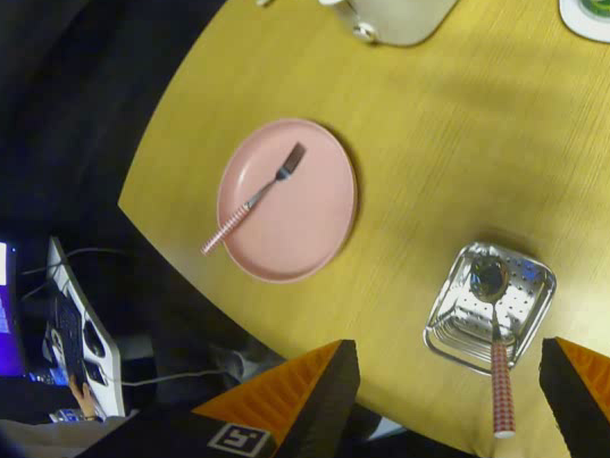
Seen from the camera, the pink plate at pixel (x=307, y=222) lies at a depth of 0.429 meters.
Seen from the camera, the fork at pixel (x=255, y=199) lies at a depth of 0.466 meters.
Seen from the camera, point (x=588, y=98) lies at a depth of 0.262 meters.
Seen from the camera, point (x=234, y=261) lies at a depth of 0.498 meters.
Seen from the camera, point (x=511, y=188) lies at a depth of 0.305 meters.
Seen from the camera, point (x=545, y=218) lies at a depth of 0.284 meters.
